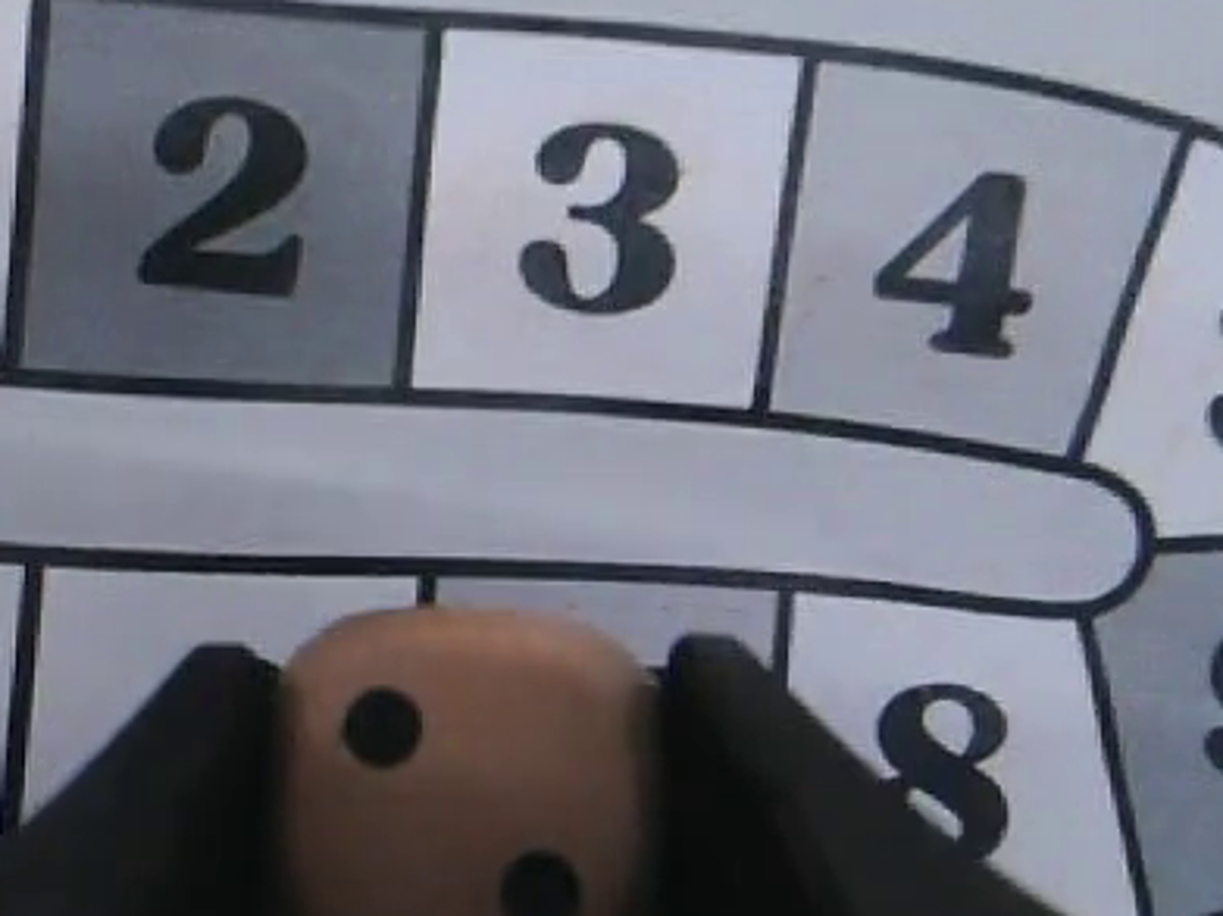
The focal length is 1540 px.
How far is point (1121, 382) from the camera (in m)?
0.198
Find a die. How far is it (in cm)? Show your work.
Position in the image: (467, 754)
Endpoints: (276, 812), (654, 833)
Span in pixels = sqrt((654 - 276)**2 + (833 - 812)**2) = 379 px
True span ~ 2.7 cm
Distance = focal length * true span / span in pixels = 1540 * 2.7 / 379 = 11.0 cm
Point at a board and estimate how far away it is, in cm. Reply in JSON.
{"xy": [17, 248], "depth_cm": 17.8}
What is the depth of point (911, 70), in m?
0.192
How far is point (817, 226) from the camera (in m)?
0.192
